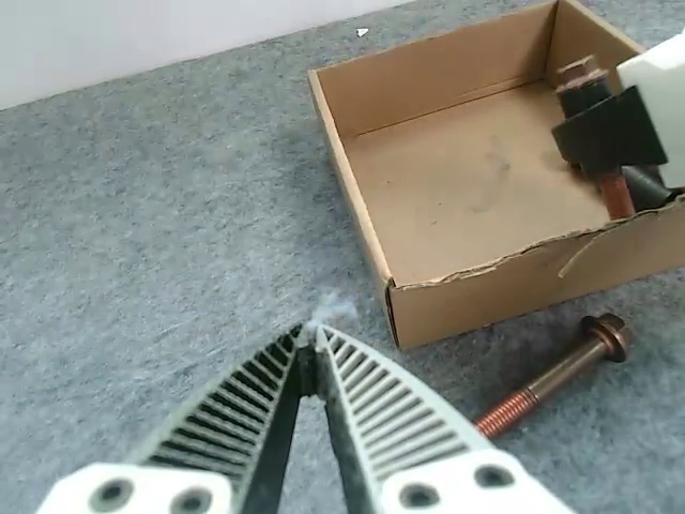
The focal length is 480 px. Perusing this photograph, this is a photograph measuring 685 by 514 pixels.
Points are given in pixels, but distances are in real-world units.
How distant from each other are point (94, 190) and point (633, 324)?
32.5cm

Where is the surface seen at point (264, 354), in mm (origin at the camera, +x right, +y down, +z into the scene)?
(-18, 23, 113)

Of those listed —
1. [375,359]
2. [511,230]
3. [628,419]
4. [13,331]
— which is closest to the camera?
[375,359]

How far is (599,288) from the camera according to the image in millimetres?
204

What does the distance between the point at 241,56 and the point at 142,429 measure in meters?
0.316

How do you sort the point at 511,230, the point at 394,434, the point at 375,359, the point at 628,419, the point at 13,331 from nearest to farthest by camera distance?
the point at 394,434
the point at 375,359
the point at 628,419
the point at 511,230
the point at 13,331

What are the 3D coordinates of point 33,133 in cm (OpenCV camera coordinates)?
(-25.4, -10.2, 39.7)

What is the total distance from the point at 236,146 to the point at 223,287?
0.394ft

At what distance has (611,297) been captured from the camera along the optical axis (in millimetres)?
208

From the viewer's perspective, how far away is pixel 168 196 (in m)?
0.310

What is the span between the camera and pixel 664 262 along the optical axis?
0.200 metres

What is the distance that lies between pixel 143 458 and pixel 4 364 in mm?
220

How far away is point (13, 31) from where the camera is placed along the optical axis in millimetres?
387

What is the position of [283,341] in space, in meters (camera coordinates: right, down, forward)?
(-0.015, 0.021, 0.123)

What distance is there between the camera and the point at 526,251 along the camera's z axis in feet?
0.550

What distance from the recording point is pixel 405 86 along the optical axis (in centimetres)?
29.1

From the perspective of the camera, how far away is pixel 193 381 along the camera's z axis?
221 mm

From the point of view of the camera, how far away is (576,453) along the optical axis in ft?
0.567

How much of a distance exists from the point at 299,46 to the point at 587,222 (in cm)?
27.8

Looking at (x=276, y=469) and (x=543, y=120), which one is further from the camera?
(x=543, y=120)

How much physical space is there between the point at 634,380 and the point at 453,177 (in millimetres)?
133

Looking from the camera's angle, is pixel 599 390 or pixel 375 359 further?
pixel 599 390

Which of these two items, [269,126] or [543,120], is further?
[269,126]
